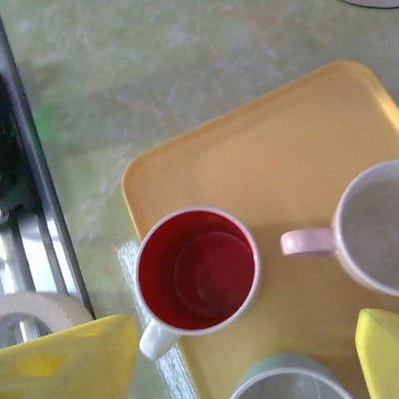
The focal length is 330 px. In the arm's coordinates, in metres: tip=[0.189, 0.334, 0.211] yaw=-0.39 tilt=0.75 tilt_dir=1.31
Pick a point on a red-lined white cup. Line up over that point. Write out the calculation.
Red-lined white cup: pixel (195, 270)
Spot straight below the gripper: (273, 311)
Gap right in the picture ≈ -0.066 m
Gap up in the picture ≈ 0.035 m
Picture right, in the arm's axes = (cos(yaw), sin(yaw)) = (cos(-0.39), sin(-0.39)) = (0.925, -0.380)
Picture up, in the arm's axes = (-sin(yaw), cos(yaw)) = (0.380, 0.925)
Move = gap right · picture right + gap up · picture up = -0.066 · (0.925, -0.380) + 0.035 · (0.380, 0.925) = (-0.048, 0.057) m
Goal = tip + move = (0.189, 0.334) + (-0.048, 0.057) = (0.141, 0.391) m
Length of the move = √((-0.048)² + 0.057²) = 0.075 m
Lined up already (within 0.02 m)? 0.075 ≥ 0.02, so no
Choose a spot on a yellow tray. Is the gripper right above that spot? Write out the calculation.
Yellow tray: pixel (288, 133)
Spot straight below the gripper: (273, 311)
Gap right in the picture ≈ 0.023 m
Gap up in the picture ≈ 0.164 m
Picture right, in the arm's axes = (cos(yaw), sin(yaw)) = (cos(-0.39), sin(-0.39)) = (0.925, -0.380)
Picture up, in the arm's axes = (-sin(yaw), cos(yaw)) = (0.380, 0.925)
Move = gap right · picture right + gap up · picture up = 0.023 · (0.925, -0.380) + 0.164 · (0.380, 0.925) = (0.084, 0.143) m
Goal = tip + move = (0.189, 0.334) + (0.084, 0.143) = (0.273, 0.477) m
Length of the move = √(0.084² + 0.143²) = 0.166 m
Lined up (within 0.02 m)? 0.166 ≥ 0.02, so no
